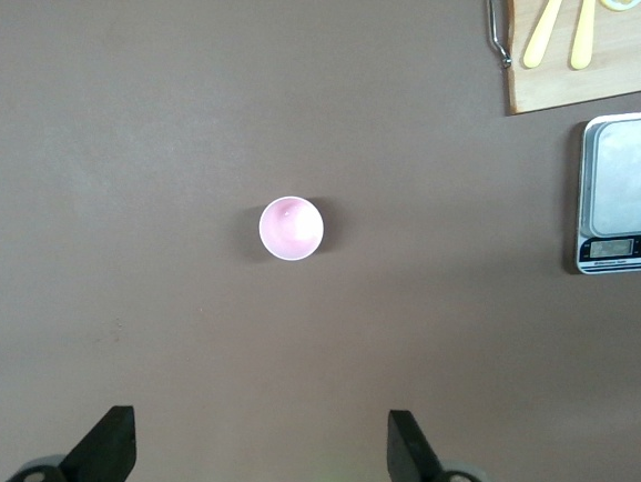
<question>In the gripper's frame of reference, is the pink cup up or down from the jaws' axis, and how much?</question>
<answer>up by 9.1 centimetres</answer>
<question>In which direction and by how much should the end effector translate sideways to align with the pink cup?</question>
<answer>right by 1.0 centimetres</answer>
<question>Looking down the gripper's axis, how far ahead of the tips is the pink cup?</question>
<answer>42.2 centimetres</answer>
